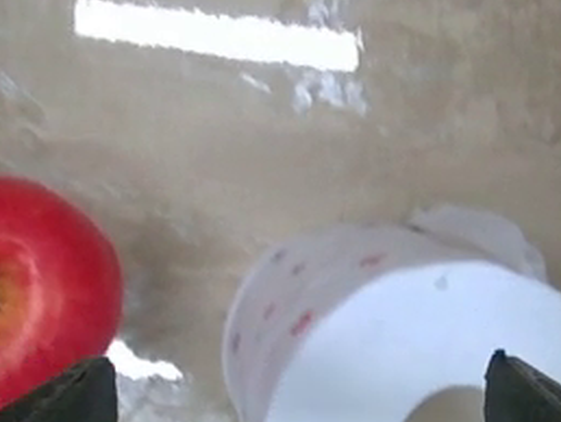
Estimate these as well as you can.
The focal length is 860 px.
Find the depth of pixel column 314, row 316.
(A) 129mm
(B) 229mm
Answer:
B
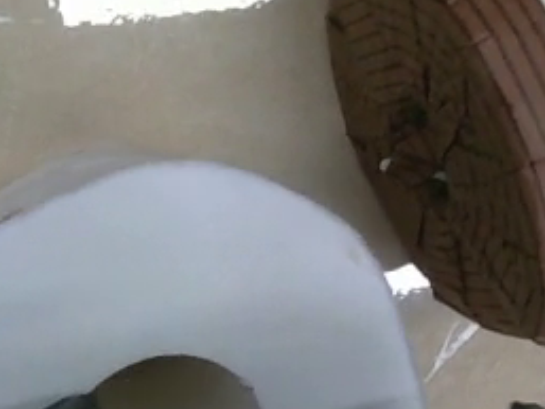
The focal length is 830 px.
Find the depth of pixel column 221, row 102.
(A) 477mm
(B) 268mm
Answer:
B
